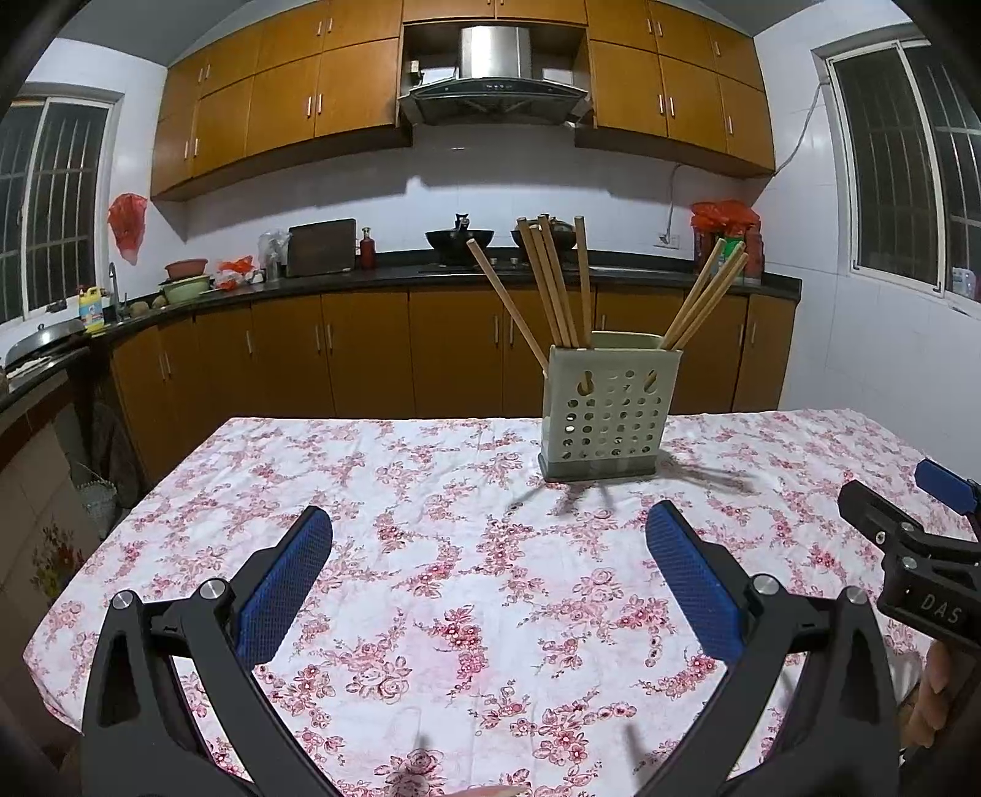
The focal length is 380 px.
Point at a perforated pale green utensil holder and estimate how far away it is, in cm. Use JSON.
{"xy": [607, 396], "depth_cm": 35.4}
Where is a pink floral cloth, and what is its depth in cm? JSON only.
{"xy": [488, 623], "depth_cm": 22.5}
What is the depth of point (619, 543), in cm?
29.5
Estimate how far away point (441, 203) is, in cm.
183.9
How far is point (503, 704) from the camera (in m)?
0.166
